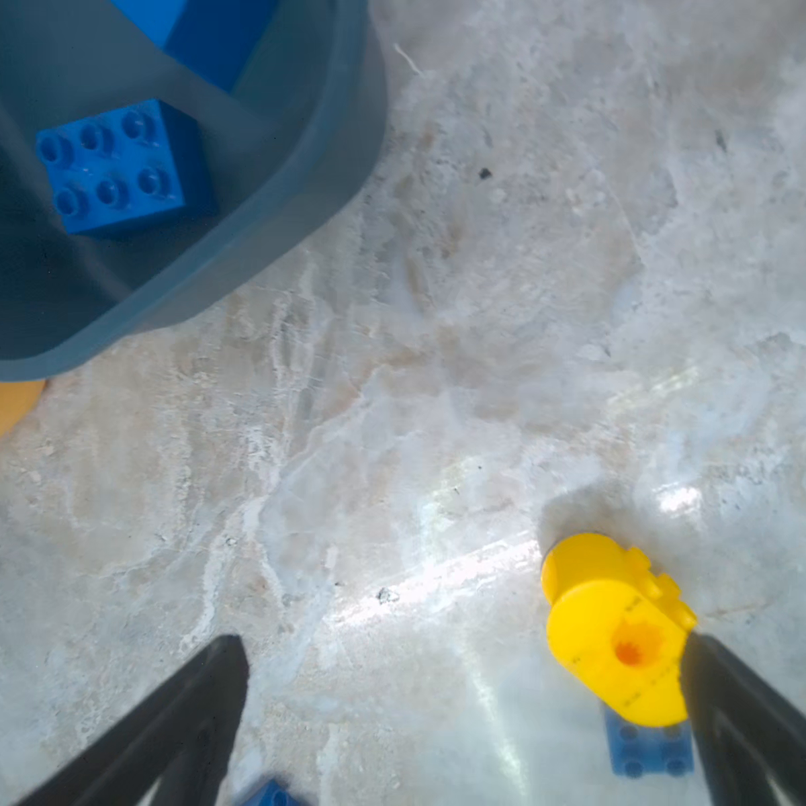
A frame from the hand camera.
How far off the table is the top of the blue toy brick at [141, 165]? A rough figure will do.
It reaches 1 inch.
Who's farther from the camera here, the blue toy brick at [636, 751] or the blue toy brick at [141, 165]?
It would be the blue toy brick at [636, 751].
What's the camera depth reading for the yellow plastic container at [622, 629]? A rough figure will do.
Its depth is about 6 inches.
